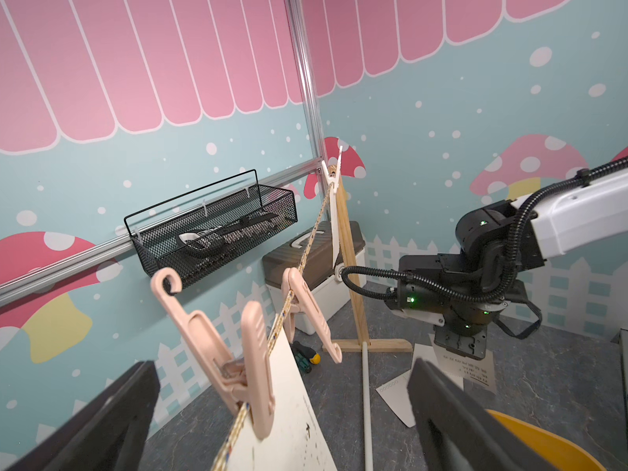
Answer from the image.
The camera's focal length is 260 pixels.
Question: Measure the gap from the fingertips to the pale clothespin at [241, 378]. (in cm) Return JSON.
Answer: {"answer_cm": 1.9}

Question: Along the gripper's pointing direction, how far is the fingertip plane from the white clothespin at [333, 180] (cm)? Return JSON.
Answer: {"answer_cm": 38.1}

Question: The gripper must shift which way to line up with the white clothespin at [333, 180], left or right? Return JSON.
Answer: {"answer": "right"}

